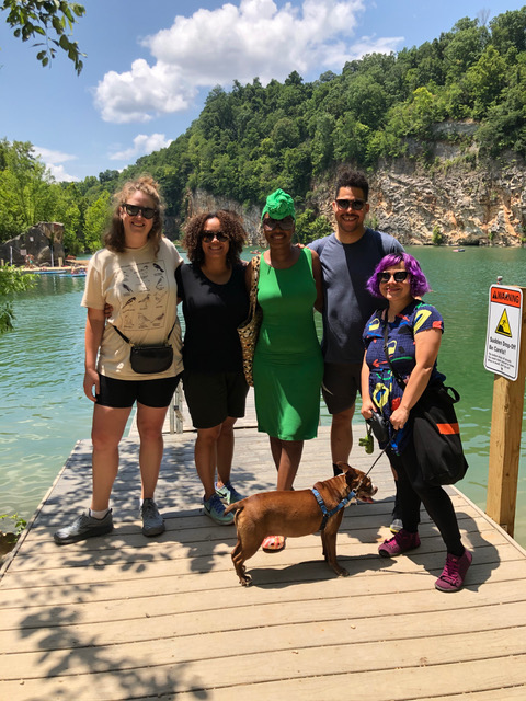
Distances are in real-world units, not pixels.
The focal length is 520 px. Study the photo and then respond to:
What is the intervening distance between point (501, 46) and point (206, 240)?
310ft

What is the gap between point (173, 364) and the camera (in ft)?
10.5

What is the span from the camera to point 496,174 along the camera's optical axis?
6209 cm

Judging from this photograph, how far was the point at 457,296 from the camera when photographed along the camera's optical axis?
25.1 metres

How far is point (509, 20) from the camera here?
259ft

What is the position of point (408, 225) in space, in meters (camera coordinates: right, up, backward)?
(19.87, 17.17, -71.75)

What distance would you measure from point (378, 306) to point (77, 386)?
959 cm

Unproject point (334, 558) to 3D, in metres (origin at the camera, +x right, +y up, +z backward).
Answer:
(0.39, -1.14, -2.87)

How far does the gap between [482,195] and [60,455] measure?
66.1 m

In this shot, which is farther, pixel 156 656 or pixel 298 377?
pixel 298 377

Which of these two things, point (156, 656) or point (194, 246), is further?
point (194, 246)

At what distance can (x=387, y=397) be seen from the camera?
9.05ft

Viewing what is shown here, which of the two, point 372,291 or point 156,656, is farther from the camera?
point 372,291

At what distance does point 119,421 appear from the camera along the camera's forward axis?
3145 mm

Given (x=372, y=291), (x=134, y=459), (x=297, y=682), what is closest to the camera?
(x=297, y=682)

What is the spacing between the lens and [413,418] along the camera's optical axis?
107 inches

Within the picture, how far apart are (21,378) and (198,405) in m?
10.3

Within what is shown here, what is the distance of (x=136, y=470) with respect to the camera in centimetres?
453

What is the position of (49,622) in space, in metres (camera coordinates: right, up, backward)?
(-1.00, -1.28, -2.46)

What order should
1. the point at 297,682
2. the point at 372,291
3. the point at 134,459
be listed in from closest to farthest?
the point at 297,682, the point at 372,291, the point at 134,459

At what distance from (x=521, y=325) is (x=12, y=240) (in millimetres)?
47644

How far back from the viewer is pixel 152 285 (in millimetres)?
3043

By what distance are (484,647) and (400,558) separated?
0.78 meters
